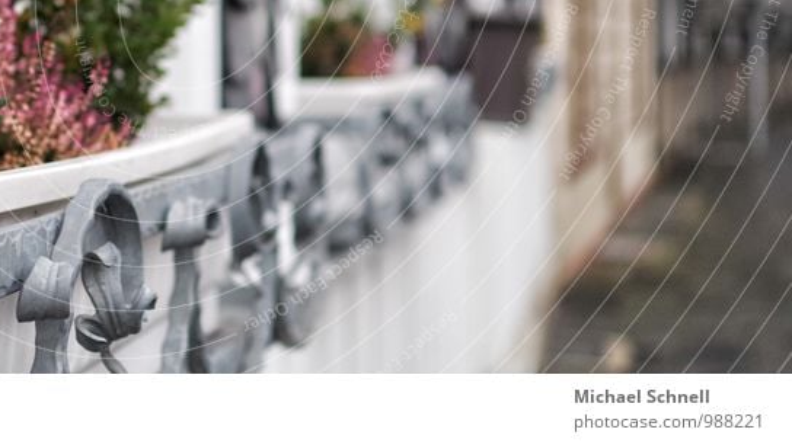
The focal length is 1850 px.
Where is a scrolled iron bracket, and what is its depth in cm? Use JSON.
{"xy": [300, 240], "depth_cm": 145.6}
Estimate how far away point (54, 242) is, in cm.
108.5
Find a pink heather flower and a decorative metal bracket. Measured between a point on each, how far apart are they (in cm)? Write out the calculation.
Pink heather flower: at (40, 96), depth ≈ 116.4 cm
Decorative metal bracket: at (101, 274), depth ≈ 112.0 cm
Gap across the image ≈ 11.4 cm
Depth gap = 116.4 − 112.0 = 4.4 cm
Distance = √(gap across the image² + depth gap²) = √(11.4² + 4.4²) = 12.2 cm
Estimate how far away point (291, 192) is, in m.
1.419
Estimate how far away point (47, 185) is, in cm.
107.7
